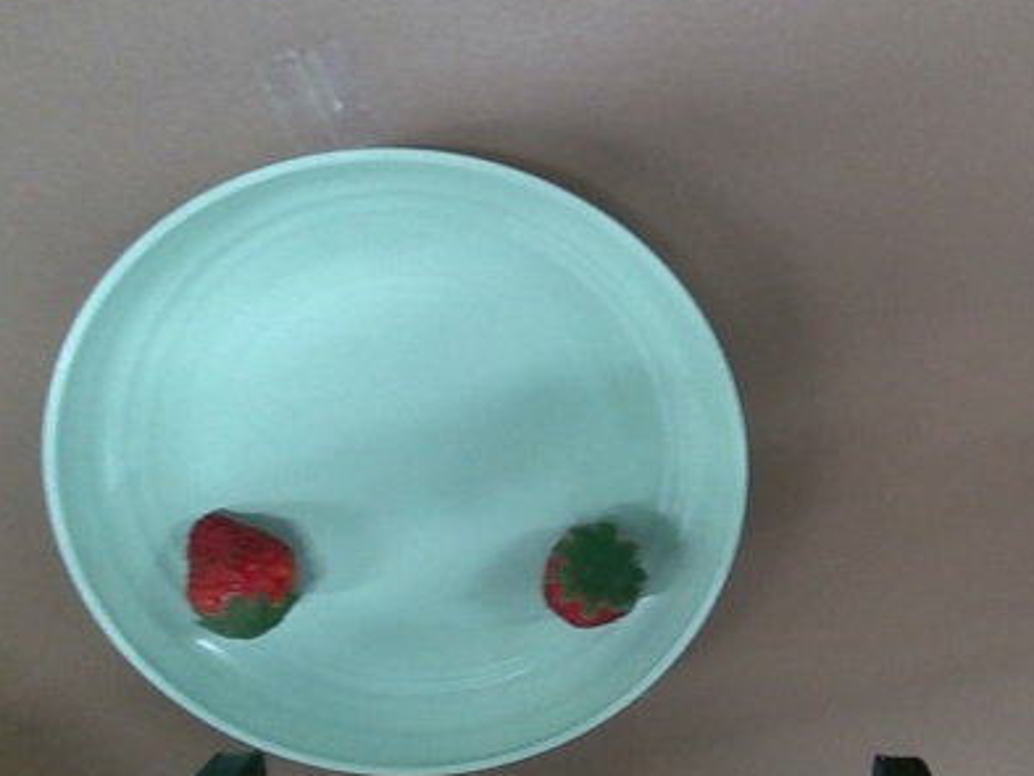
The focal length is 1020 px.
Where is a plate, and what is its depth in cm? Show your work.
Position in the image: (398, 224)
Edge pixels: (43, 462), (748, 462)
Apparent size = 748 - 43 = 705 px
Physical size: about 19.7 cm
Depth = focal length * physical size / apparent size = 1020 * 19.7 / 705 = 28.5 cm
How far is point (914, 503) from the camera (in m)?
0.343
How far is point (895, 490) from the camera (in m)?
0.340
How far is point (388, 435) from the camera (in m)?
0.309
